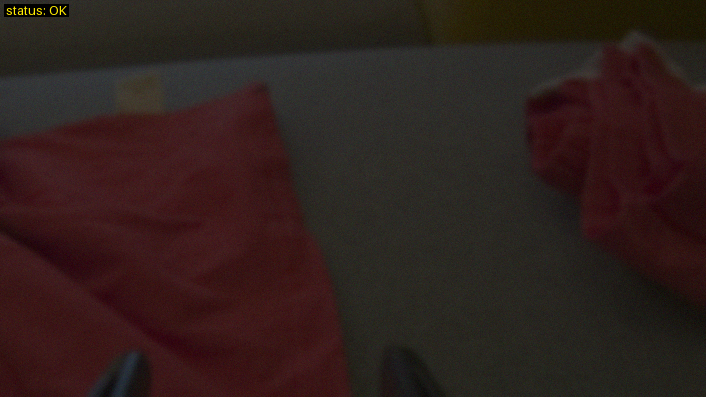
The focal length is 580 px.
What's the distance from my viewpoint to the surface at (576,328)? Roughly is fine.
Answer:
8 in
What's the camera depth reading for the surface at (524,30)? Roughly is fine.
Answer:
23 in
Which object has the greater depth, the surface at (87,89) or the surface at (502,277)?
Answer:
The surface at (87,89)
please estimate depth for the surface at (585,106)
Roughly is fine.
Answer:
11 in
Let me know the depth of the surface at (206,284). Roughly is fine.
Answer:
8 in
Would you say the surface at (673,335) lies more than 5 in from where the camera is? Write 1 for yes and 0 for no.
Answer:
1
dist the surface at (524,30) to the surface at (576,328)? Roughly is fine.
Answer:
17 in
